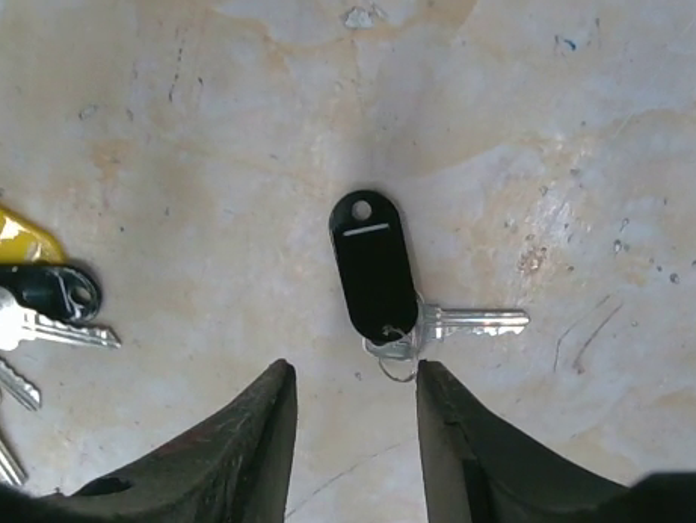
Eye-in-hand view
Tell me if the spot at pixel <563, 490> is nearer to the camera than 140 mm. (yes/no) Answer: yes
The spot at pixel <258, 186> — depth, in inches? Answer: Somewhere near 7.3 in.
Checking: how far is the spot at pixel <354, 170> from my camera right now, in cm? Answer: It's 18.0 cm away.
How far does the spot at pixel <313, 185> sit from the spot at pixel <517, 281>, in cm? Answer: About 7.0 cm.
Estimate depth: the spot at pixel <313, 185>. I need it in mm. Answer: Close to 182 mm.
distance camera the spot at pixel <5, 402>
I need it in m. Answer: The depth is 0.217 m.
